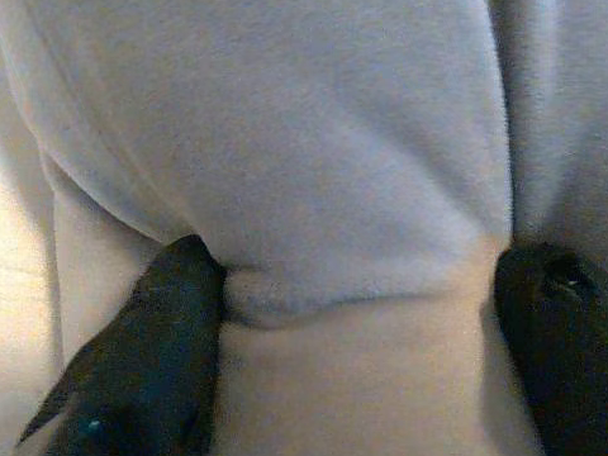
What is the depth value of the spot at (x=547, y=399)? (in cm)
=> It's about 7.3 cm away.
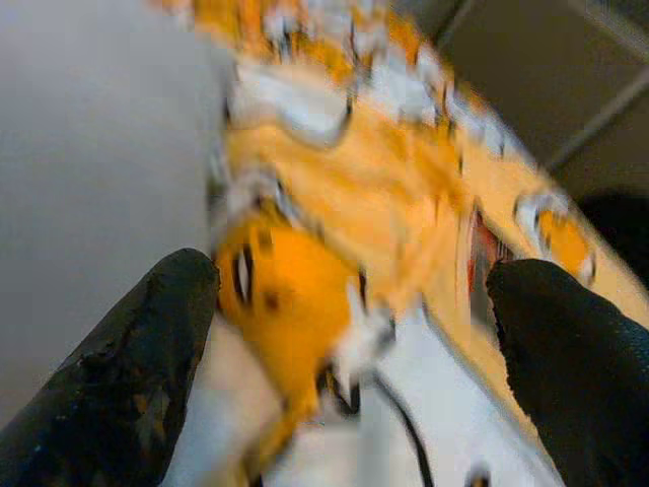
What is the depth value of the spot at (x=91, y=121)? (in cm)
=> It's about 23.5 cm away.
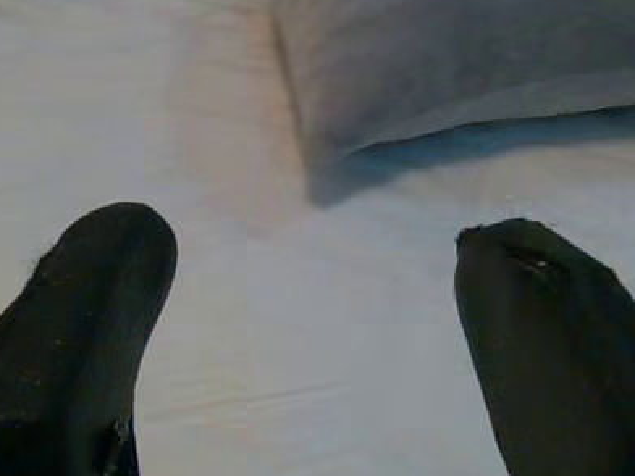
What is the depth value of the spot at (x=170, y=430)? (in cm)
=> It's about 26.0 cm away.
